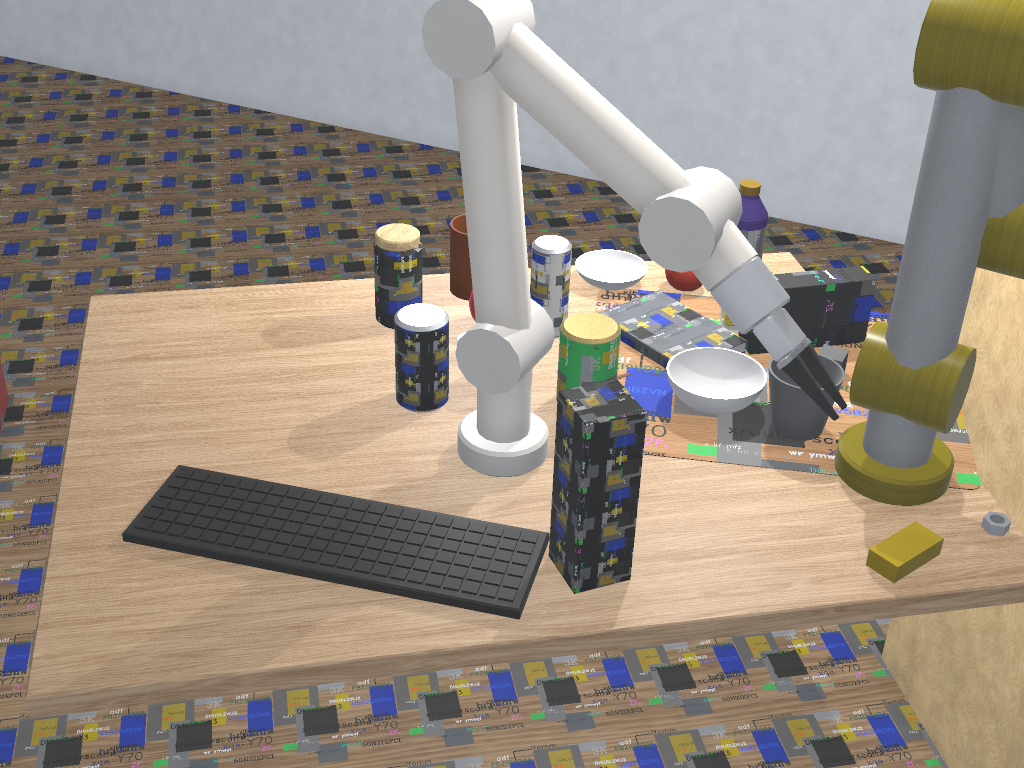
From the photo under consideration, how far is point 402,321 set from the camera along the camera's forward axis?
5.125 feet

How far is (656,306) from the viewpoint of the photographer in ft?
5.999

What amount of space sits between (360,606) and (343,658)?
0.245ft

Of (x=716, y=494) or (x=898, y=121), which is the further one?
(x=898, y=121)

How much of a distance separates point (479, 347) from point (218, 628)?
406 mm

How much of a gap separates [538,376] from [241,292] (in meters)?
0.469

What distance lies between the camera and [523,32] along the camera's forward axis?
1.281 m

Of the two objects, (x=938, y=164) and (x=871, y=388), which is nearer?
(x=938, y=164)

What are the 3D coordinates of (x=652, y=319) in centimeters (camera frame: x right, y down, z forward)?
(19.3, -8.9, 179.7)

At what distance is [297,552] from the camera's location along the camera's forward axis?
4.452ft

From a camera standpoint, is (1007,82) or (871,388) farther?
(871,388)

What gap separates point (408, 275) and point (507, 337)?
36.7 cm

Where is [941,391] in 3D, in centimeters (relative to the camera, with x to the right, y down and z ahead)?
(46.0, 0.8, 140.1)

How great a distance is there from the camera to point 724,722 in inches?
95.64

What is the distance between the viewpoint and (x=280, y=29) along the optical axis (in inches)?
189.96

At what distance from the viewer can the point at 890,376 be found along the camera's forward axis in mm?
1426

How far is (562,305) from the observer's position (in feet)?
5.763
